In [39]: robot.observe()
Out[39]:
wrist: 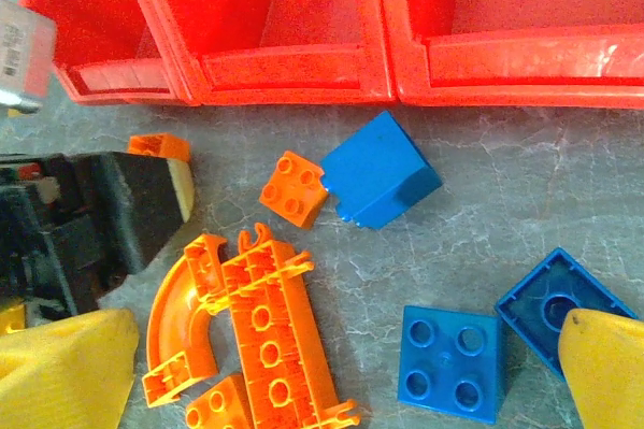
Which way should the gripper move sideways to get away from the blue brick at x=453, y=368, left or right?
left

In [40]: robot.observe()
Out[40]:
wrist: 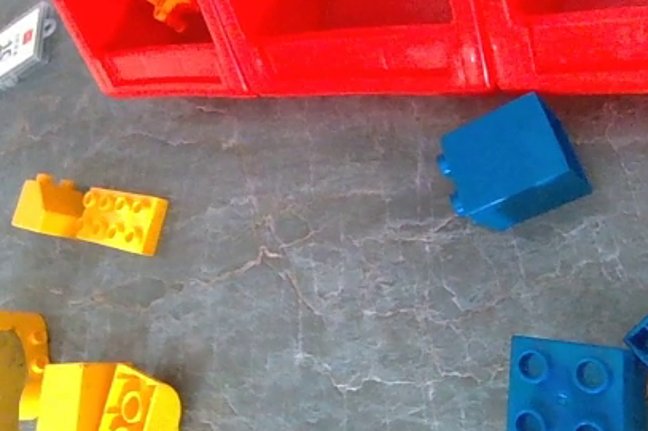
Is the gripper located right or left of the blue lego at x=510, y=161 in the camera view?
left

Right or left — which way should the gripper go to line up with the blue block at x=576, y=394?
right

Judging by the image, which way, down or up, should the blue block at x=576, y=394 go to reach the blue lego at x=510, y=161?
up

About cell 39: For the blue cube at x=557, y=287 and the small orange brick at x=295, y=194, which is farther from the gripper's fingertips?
small orange brick

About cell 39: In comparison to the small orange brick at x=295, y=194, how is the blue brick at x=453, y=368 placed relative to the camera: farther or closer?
closer

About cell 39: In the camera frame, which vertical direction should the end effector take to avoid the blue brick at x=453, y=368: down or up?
up

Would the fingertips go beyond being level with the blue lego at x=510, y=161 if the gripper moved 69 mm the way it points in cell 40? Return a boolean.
False

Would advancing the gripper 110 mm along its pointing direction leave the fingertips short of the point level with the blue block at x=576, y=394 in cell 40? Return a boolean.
False

